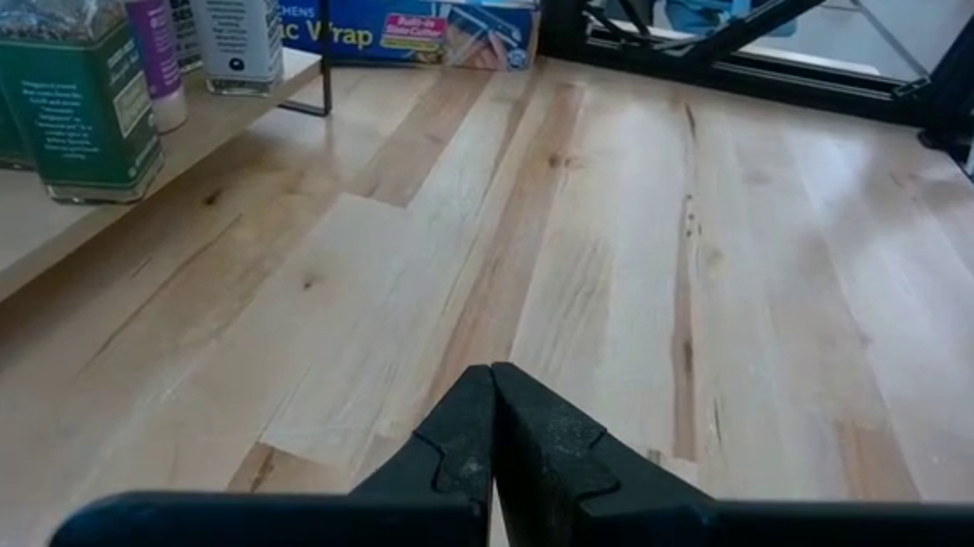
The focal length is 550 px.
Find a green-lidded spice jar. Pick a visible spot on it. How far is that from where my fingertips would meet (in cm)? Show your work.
Where the fingertips would meet: at (484, 389), depth ≈ 11.0 cm
Green-lidded spice jar: at (58, 34), depth ≈ 20.5 cm
Ahead = object depth − fingertip depth = 20.5 − 11.0 = 9.5 cm
Right of the fingertips ≈ -15.1 cm
Down from the fingertips ≈ -11.7 cm
Total distance = √(ahead² + right² + down²) = √(9.5² + (-15.1)² + (-11.7)²) = 21.3 cm
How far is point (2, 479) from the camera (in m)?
0.200
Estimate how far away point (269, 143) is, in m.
0.398
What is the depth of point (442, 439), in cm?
7.2
